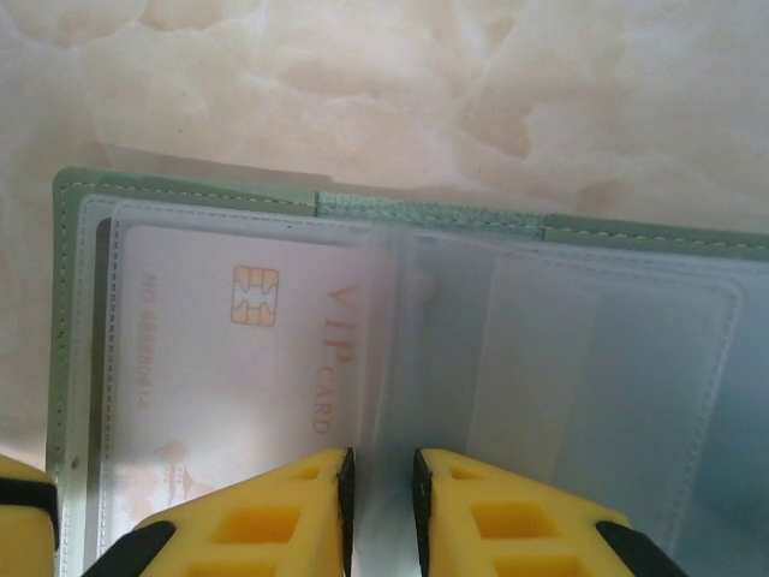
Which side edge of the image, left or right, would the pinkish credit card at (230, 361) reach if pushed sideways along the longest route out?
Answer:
Right.
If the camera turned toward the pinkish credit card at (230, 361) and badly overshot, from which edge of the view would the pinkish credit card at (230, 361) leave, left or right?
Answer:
Right.
